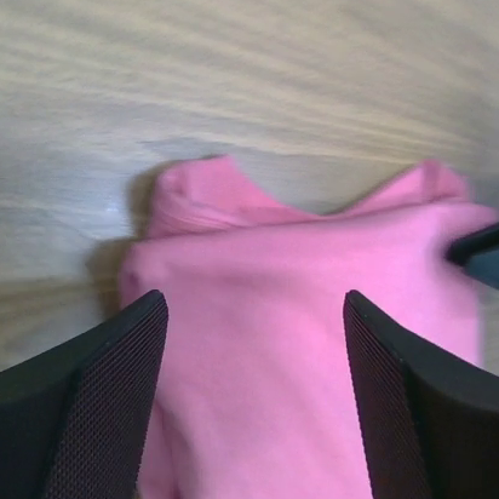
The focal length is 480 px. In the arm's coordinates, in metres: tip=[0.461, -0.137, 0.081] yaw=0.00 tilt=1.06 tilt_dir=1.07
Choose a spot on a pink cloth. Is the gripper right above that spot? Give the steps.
Pink cloth: pixel (253, 445)
Going straight down, the gripper lands at: (183, 284)
Offset right in the picture ~ 0.030 m
Offset up in the picture ~ -0.070 m
Picture right, in the arm's axes = (cos(yaw), sin(yaw)) = (cos(0.00), sin(0.00)) = (1.000, 0.000)
Picture up, in the arm's axes = (-sin(yaw), cos(yaw)) = (0.000, 1.000)
Move = offset right * picture right + offset up * picture up = 0.030 * (1.000, 0.000) + (-0.070) * (0.000, 1.000) = (0.030, -0.070) m
New position = tip + move = (0.461, -0.137) + (0.030, -0.070) = (0.491, -0.207) m
Length of the move = sqrt(0.030**2 + (-0.070)**2) = 0.076 m
Lined up (within 0.02 m)? 0.076 >= 0.02, so no
